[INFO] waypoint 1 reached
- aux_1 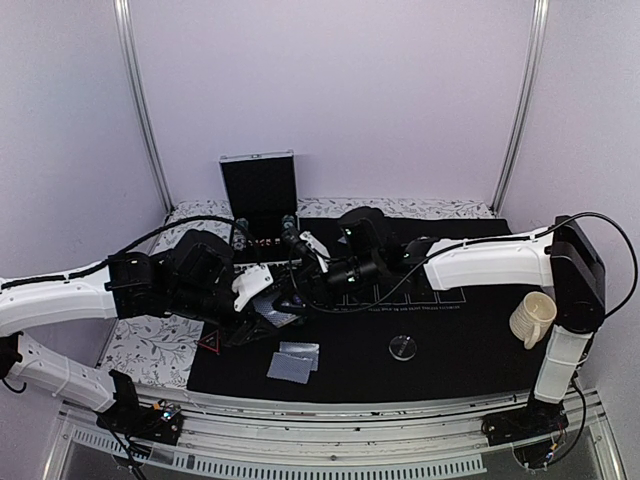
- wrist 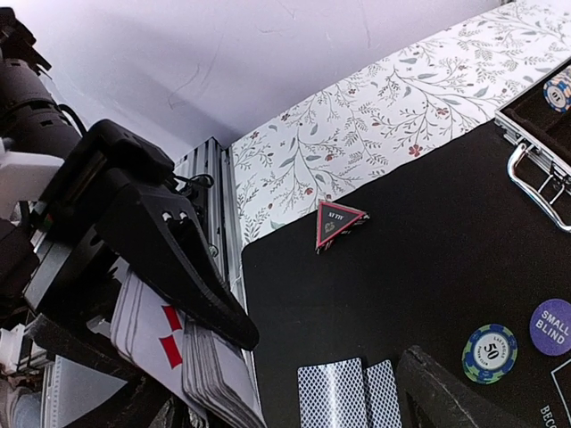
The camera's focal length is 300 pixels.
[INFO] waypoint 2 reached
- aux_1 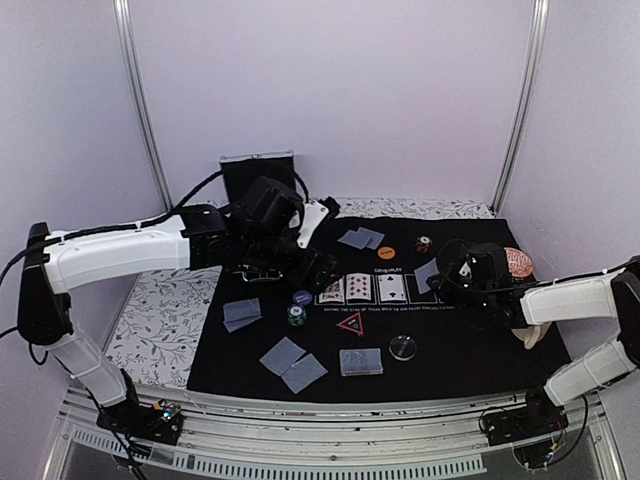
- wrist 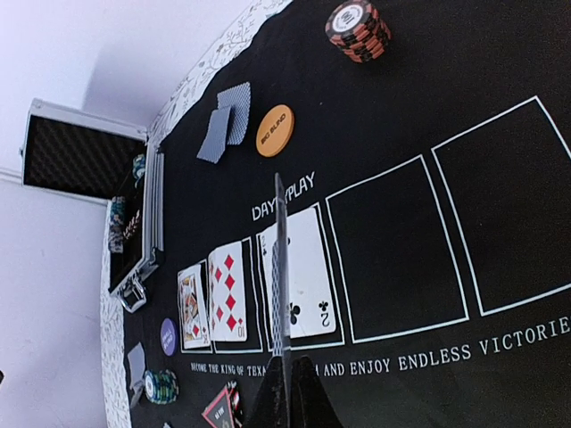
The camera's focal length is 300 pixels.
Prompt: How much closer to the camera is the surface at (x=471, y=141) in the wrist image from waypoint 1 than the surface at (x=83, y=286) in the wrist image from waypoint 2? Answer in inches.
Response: 16.0 inches

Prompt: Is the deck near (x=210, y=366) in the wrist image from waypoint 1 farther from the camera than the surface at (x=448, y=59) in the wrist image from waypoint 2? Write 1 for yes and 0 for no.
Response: 0

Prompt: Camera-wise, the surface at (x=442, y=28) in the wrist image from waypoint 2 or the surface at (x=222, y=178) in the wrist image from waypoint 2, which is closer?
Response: The surface at (x=442, y=28) in the wrist image from waypoint 2

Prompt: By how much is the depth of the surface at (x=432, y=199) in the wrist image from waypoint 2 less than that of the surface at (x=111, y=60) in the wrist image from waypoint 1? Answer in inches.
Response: 11.6 inches

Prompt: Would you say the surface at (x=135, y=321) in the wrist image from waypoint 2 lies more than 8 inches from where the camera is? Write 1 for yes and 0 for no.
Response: 1

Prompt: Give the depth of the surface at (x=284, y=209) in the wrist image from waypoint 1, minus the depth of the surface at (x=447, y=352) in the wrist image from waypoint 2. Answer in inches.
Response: 10.3 inches

